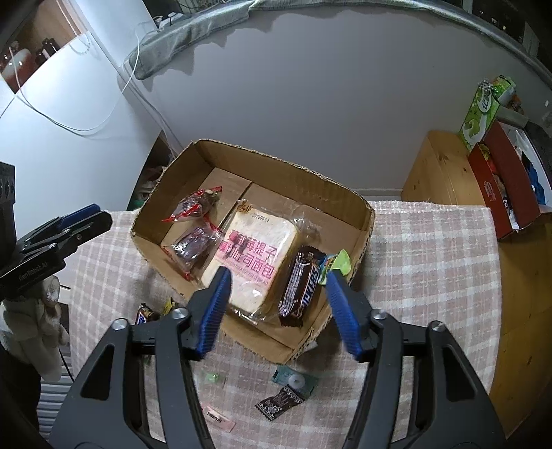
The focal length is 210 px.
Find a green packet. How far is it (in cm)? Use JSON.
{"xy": [302, 382], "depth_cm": 17.6}
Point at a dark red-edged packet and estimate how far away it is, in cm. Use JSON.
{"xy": [194, 206], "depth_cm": 24.2}
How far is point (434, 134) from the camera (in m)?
0.550
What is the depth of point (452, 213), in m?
0.213
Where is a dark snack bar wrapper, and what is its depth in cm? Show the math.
Location: (307, 264)
Edge pixels: (287, 282), (314, 292)
Span in the image = √((314 − 287)² + (292 − 282)²) = 29 px
Physical span ≈ 2.8 cm
Distance from the camera = focal length × physical span / span in the image = 210 × 2.8 / 29 = 20.3 cm
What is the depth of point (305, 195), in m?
0.245
